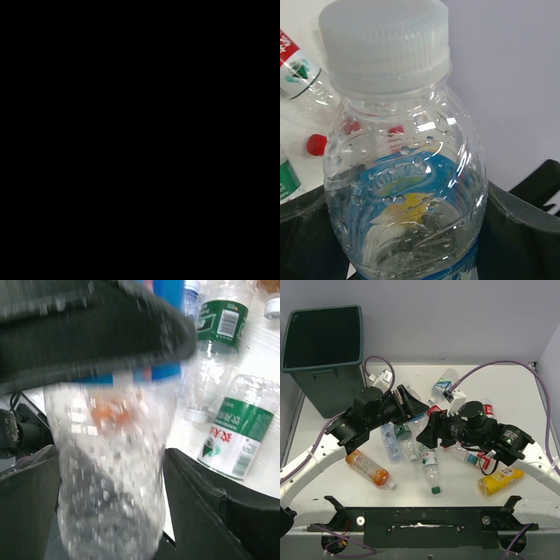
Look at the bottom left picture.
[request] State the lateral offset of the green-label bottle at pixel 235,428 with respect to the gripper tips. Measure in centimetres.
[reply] Maybe 14.6 cm right.
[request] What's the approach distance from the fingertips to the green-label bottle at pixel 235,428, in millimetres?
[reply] The green-label bottle at pixel 235,428: 104 mm.
